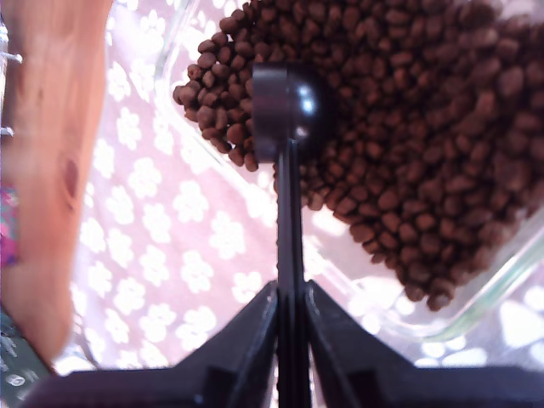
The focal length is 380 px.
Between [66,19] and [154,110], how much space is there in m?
0.17

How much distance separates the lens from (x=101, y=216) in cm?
35.0

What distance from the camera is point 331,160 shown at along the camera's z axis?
177 mm

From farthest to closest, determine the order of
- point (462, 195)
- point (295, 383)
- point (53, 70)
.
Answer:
point (53, 70) > point (462, 195) > point (295, 383)

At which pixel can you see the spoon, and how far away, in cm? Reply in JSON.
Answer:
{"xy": [287, 106], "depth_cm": 15.2}

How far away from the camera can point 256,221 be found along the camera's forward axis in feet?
0.81

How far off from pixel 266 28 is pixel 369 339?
15.7cm

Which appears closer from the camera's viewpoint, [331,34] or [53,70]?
[331,34]

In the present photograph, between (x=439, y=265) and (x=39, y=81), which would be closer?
(x=439, y=265)

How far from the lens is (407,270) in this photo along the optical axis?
6.04 inches

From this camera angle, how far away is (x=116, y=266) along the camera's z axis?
344 mm

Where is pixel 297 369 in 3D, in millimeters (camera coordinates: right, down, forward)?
(5, 42, 101)

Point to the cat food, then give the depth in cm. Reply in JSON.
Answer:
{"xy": [408, 127], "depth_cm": 15.7}

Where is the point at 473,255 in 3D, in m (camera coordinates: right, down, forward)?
(0.067, 0.016, 0.133)

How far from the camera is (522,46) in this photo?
119 millimetres

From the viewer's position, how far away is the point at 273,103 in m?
0.15

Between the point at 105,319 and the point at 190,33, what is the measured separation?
261 millimetres

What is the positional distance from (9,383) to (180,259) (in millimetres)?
286

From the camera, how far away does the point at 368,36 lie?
16.0 centimetres
